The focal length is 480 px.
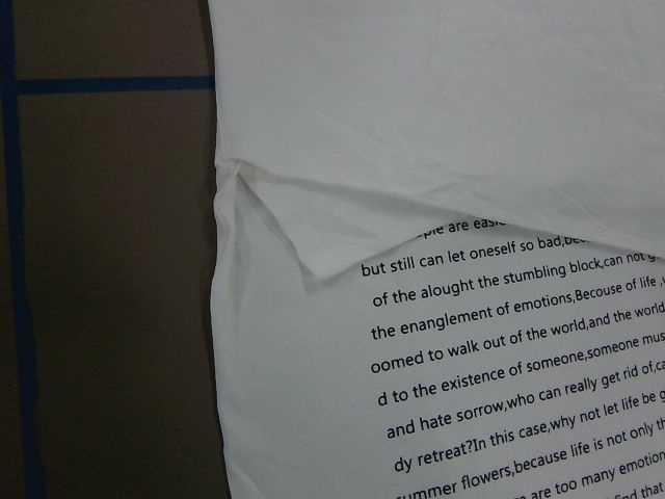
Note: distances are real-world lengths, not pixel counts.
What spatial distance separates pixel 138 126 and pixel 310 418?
225mm

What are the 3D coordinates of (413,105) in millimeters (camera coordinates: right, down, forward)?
(62, -113, 373)

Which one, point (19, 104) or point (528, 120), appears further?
point (528, 120)

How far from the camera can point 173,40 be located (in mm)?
337

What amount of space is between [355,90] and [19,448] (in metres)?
0.320

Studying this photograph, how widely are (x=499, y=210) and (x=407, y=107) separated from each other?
0.107 m

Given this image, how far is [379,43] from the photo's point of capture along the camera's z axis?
375 mm

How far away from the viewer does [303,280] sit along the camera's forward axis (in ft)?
1.087

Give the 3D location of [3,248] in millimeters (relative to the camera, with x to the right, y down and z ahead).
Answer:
(-200, -2, 292)

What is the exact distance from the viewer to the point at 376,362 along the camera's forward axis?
1.101 feet

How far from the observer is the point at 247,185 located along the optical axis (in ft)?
1.089

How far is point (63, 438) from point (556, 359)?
34.1 cm

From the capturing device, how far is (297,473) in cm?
31.0

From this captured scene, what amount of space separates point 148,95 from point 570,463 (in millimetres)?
402

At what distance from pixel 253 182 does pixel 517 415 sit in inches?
10.05

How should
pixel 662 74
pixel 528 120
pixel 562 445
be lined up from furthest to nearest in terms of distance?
pixel 662 74, pixel 528 120, pixel 562 445

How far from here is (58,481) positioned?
281 mm

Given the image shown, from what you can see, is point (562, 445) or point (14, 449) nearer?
point (14, 449)

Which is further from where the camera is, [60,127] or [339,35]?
[339,35]

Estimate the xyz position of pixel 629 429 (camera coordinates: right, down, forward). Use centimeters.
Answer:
(23.1, 13.9, 37.5)

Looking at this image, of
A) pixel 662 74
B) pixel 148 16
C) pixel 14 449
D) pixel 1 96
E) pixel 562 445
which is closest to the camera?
pixel 14 449

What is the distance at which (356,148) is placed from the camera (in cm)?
35.7

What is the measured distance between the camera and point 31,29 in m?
0.315
